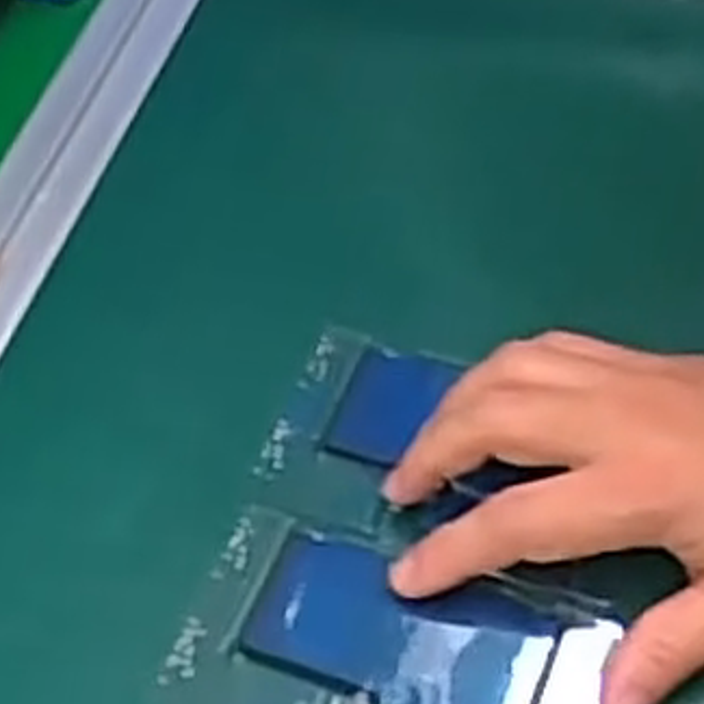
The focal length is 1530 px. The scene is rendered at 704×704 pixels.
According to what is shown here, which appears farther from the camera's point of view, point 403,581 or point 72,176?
point 72,176

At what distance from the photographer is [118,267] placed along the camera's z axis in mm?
581

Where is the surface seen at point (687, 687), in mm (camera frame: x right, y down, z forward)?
(96, 96, 442)

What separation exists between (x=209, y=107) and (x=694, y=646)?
0.304 metres

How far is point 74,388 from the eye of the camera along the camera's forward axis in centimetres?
55.2

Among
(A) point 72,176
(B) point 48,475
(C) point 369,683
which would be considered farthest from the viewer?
(A) point 72,176

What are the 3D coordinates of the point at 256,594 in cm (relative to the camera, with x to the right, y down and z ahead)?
(-2.9, 7.4, 47.8)

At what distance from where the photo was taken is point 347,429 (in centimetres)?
51.2

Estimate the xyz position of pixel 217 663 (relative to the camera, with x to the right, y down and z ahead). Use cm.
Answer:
(-4.0, 9.2, 46.7)

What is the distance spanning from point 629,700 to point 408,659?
6.7cm

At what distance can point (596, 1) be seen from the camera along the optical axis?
25.85 inches

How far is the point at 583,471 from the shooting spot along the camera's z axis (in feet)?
1.485

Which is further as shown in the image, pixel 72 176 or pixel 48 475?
pixel 72 176

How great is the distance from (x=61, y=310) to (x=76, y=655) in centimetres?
13.9

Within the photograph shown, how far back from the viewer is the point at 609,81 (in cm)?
65.9

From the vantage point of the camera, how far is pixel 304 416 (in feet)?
1.700

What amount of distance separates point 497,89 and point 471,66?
1.6cm

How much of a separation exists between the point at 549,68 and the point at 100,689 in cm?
33.7

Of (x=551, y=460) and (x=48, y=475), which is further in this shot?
(x=48, y=475)

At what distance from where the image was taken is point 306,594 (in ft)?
1.568

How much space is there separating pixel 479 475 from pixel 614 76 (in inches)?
9.87

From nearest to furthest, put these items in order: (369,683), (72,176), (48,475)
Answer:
(369,683) → (48,475) → (72,176)

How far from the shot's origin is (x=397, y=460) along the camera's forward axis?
0.502m
